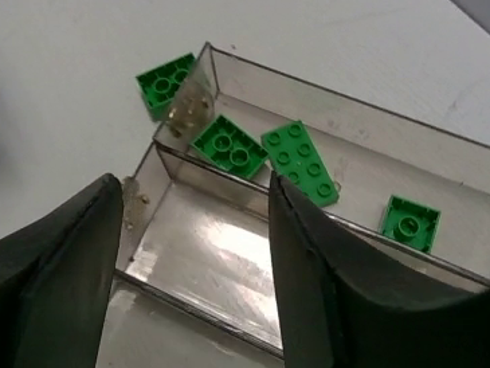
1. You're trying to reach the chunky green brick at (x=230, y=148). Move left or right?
right
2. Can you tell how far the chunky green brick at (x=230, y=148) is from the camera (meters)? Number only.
0.364
